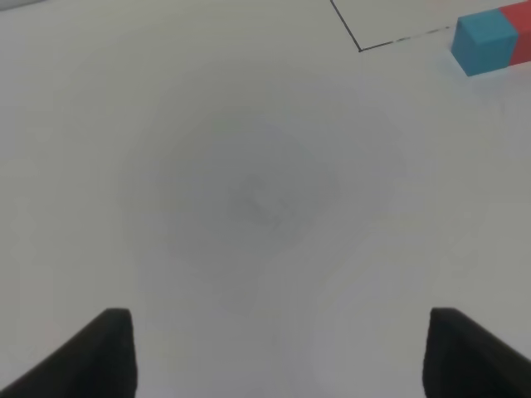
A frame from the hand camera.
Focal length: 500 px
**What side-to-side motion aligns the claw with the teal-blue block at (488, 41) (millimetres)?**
179 millimetres to the right

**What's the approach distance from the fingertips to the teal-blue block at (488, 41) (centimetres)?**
33.7 centimetres

